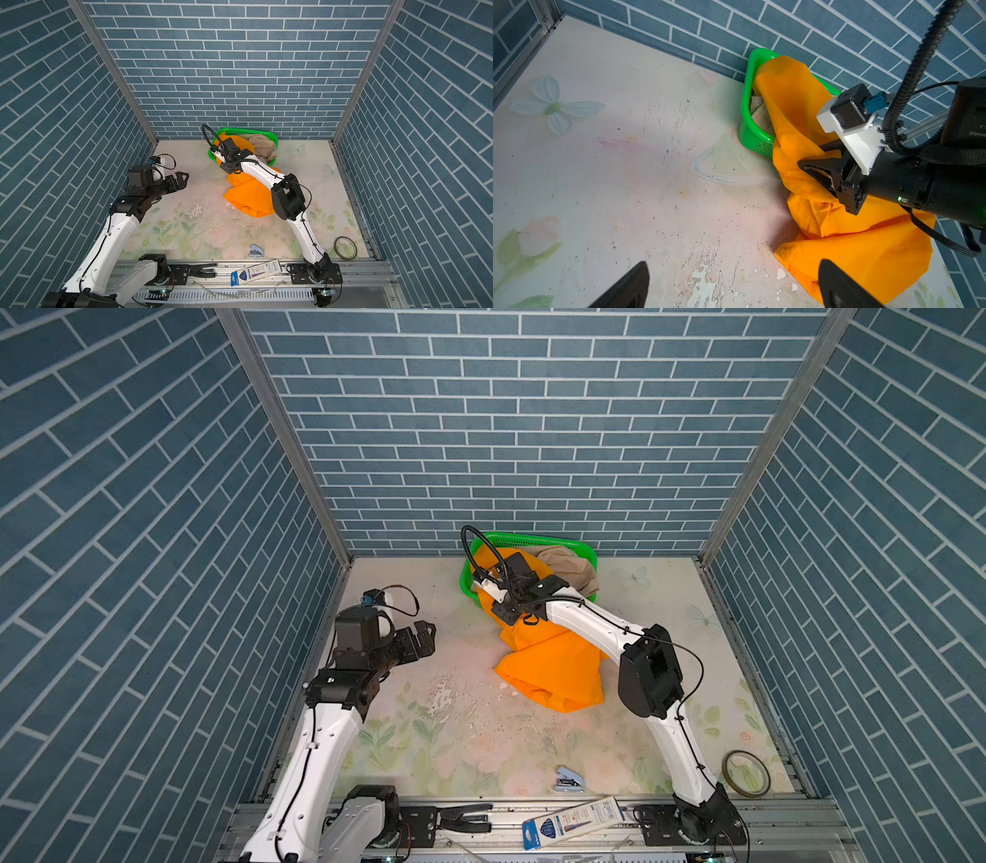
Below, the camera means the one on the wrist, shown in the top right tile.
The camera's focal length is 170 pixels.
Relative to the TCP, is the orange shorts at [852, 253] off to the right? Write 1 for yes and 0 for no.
1
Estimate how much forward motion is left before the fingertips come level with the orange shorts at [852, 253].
roughly 5.2 in
